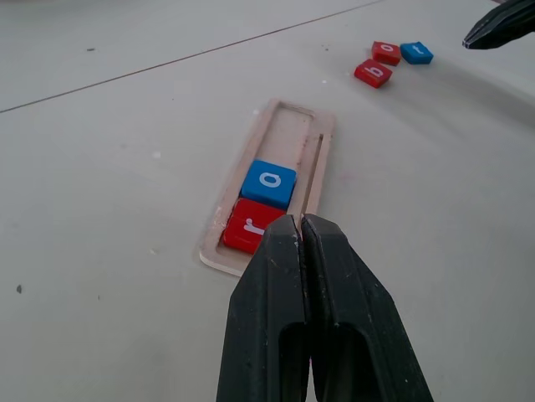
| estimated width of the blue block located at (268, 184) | 1.2 inches. |
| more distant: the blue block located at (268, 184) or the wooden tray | The wooden tray. |
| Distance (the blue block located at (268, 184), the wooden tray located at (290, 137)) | 2.7 inches. |
